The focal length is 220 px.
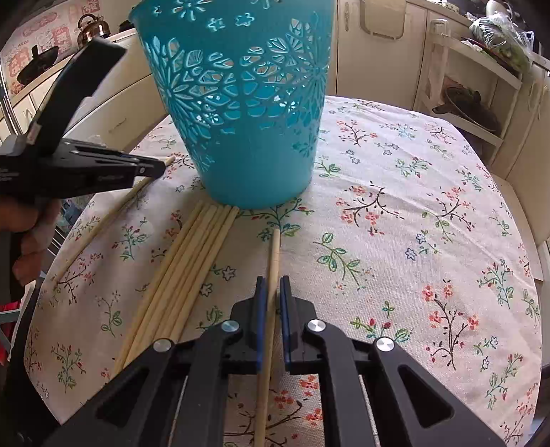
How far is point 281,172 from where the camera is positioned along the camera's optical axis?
0.133 metres

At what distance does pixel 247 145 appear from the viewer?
111 mm

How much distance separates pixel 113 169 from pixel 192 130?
0.261 ft

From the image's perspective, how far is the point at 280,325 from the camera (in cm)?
10.6

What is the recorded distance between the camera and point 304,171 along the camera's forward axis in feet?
0.486

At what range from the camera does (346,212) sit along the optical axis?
0.494ft

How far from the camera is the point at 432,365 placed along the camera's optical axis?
0.253ft

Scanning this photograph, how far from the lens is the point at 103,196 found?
0.186 metres

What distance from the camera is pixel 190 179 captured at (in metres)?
0.186

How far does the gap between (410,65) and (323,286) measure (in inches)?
42.77

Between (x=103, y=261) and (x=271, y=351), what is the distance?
0.485ft

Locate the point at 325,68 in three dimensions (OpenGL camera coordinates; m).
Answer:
(0.028, 0.087, -0.098)

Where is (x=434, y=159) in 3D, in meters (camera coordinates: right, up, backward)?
(0.174, 0.072, -0.185)

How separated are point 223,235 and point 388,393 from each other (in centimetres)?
12.9

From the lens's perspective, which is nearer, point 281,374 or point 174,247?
point 281,374

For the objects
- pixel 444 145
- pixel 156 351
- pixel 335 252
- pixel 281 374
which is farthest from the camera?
pixel 444 145

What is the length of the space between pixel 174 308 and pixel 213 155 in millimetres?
92

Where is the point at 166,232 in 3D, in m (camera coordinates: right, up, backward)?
(-0.082, -0.006, -0.151)

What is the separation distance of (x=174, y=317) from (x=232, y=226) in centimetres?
7.3

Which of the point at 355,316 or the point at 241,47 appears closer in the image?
the point at 241,47

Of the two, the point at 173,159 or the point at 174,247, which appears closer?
the point at 174,247

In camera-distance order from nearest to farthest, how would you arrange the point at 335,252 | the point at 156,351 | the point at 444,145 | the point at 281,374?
the point at 156,351
the point at 281,374
the point at 335,252
the point at 444,145

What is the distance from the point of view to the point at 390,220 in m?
0.143
